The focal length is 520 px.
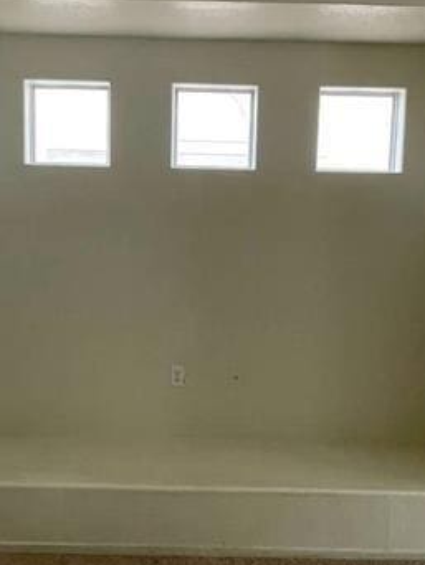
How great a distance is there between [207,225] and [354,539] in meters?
1.66

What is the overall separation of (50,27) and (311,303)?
1957 millimetres

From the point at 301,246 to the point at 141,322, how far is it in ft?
3.19

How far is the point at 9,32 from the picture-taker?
2600 mm

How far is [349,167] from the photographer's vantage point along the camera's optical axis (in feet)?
9.44

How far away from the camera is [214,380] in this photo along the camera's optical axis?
2.93 metres

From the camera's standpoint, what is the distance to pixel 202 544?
2362mm

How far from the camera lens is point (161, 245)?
2811 millimetres

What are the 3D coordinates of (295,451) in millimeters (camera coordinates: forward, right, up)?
(2782, 431, -892)

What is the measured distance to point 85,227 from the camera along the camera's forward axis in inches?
109

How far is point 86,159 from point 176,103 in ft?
1.87

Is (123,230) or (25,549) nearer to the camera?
(25,549)

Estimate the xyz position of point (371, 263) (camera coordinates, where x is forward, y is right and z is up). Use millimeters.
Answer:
(2880, 860, 105)

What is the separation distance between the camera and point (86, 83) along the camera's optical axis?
2.72 meters

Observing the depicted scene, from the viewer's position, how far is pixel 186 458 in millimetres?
2650

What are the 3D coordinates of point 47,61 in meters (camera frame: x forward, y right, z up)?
(2.67, -0.87, 1.16)

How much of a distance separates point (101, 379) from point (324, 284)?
1.34 metres

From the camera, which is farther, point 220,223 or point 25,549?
point 220,223

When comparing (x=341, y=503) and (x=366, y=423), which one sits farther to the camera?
(x=366, y=423)

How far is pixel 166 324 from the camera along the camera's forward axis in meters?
2.87

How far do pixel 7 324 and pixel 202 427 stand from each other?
1224 mm
